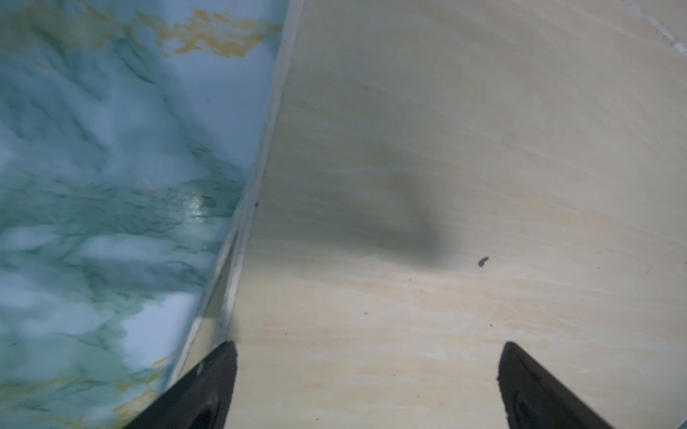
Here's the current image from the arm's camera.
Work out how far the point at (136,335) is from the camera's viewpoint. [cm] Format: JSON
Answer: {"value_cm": 11.8}
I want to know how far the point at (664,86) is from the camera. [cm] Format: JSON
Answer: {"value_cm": 10.0}
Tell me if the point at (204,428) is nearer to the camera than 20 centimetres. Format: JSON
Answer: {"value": true}
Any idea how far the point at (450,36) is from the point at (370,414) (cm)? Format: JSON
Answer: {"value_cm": 17.6}
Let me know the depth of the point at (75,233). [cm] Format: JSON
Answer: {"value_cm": 9.6}
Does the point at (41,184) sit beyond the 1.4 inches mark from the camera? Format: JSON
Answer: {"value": true}
